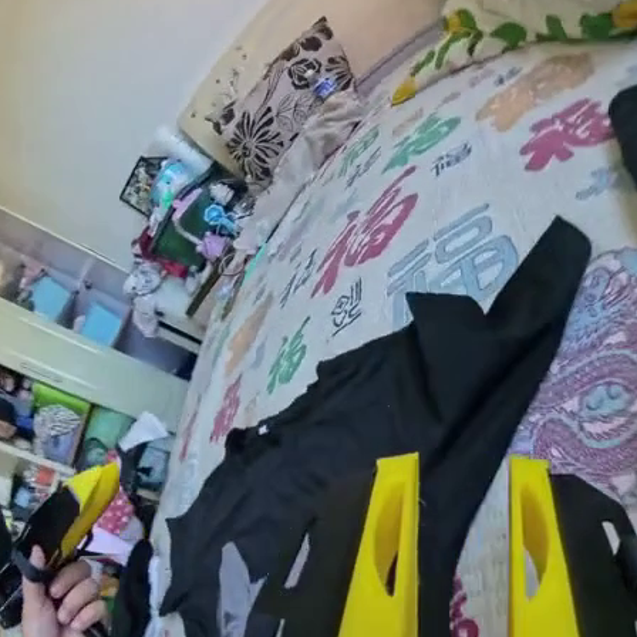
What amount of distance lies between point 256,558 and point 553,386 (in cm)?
34.2

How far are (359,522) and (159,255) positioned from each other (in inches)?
89.00

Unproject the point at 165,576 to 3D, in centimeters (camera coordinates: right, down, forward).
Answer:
(-33.9, 45.7, 67.3)

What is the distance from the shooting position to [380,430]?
0.300 m

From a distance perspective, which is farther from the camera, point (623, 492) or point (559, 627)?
point (623, 492)

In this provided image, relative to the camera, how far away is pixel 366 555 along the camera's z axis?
0.242 feet

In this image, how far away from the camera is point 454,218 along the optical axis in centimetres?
40.2

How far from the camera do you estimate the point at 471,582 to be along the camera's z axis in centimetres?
16.8

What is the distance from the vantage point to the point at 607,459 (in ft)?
0.480

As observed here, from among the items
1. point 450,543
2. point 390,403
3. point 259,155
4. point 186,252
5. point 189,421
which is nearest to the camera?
point 450,543

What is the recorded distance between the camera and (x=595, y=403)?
0.170 m

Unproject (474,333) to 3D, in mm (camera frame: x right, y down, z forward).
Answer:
(102, 7, 256)

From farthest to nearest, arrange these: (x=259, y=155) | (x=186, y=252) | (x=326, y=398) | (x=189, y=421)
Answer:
(x=186, y=252)
(x=259, y=155)
(x=189, y=421)
(x=326, y=398)

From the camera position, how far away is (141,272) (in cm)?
217.7

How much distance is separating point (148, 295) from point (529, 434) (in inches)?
87.75

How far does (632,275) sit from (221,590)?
1.742 feet

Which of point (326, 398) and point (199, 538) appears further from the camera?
point (199, 538)

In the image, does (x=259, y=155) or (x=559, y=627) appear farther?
(x=259, y=155)

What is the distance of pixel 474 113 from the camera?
0.559m

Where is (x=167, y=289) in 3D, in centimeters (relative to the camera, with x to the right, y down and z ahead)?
(-81.1, -19.1, 221.3)

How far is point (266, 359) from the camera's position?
65.6 cm

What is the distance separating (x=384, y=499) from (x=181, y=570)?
0.650m

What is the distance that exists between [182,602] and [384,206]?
0.662 m
